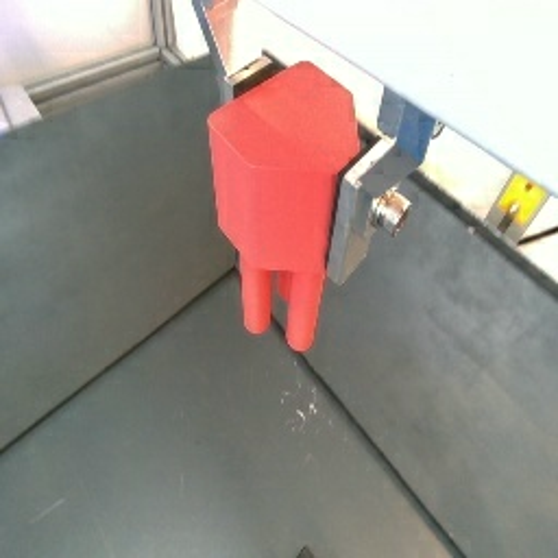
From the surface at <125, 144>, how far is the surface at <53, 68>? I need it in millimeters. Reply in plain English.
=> In the real scene, the surface at <125, 144> and the surface at <53, 68> are separated by 455mm, point to point.
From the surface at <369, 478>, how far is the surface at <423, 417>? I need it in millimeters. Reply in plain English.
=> In the real scene, the surface at <369, 478> and the surface at <423, 417> are separated by 77mm, point to point.
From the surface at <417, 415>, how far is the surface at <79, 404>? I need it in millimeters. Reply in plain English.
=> In the real scene, the surface at <417, 415> and the surface at <79, 404> are separated by 367mm, point to point.
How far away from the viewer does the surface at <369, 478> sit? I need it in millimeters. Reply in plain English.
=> Seen from the camera, the surface at <369, 478> lies at a depth of 369mm.
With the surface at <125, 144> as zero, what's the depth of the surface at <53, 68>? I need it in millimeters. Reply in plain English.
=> Relative to the camera, the surface at <53, 68> is deeper than the surface at <125, 144> by 297mm.
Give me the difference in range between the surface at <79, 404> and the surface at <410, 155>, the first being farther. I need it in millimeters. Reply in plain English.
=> Relative to the surface at <410, 155>, the surface at <79, 404> is further back by 277mm.
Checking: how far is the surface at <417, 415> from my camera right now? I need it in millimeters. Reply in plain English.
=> The distance from the camera to the surface at <417, 415> comes out to 360mm.
